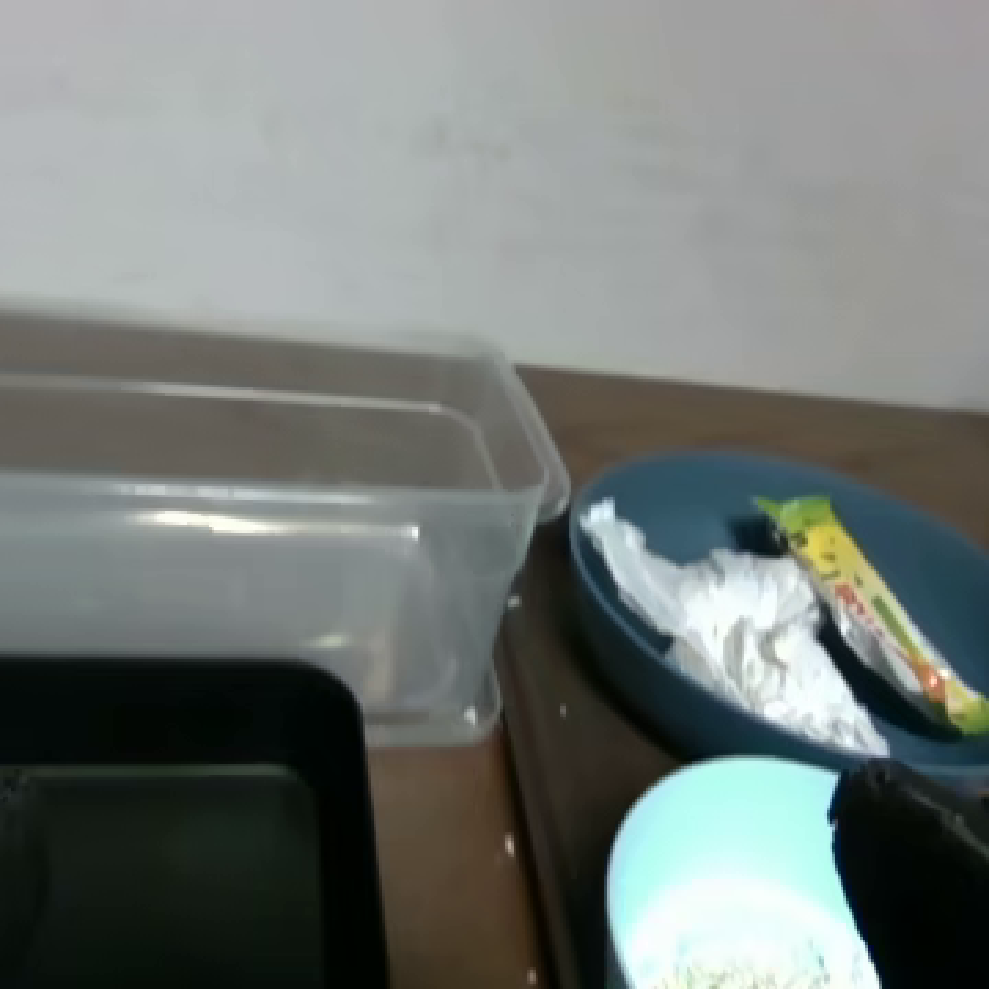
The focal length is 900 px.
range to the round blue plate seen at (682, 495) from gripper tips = 36.0 cm.
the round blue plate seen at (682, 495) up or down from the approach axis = Down.
